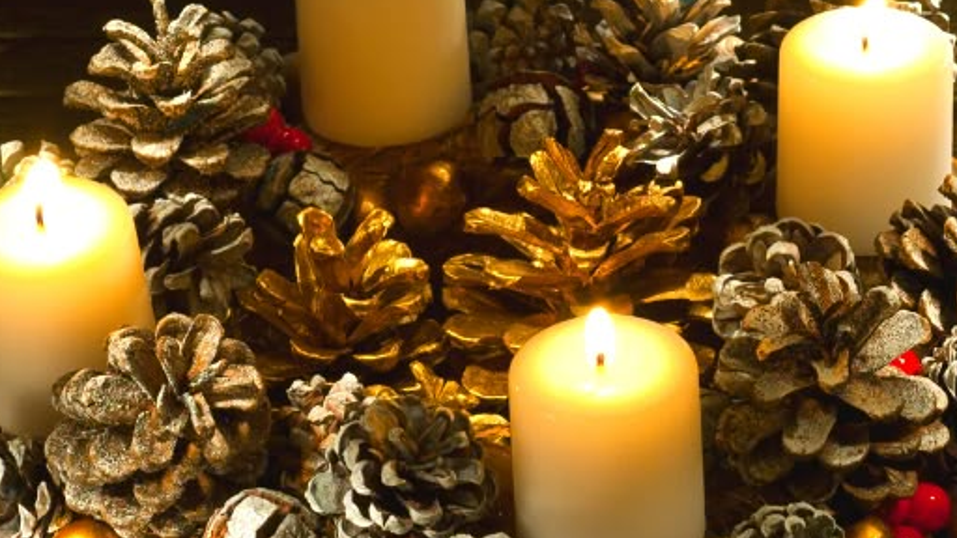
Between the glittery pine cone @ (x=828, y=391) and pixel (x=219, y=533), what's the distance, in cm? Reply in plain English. approx 16.5cm
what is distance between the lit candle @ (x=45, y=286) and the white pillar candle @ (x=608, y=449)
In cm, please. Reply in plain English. It comes to 16.5cm.
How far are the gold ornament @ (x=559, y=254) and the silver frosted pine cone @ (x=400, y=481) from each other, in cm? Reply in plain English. Just about 12.4cm.
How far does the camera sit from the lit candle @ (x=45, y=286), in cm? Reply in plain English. It's about 95.8cm away.
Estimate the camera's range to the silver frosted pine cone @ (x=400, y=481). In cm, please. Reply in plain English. I'd say 90.6cm.
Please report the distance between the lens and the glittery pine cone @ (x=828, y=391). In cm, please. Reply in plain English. It's roughly 93.4cm from the lens.
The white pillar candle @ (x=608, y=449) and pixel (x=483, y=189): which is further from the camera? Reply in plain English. Pixel (x=483, y=189).
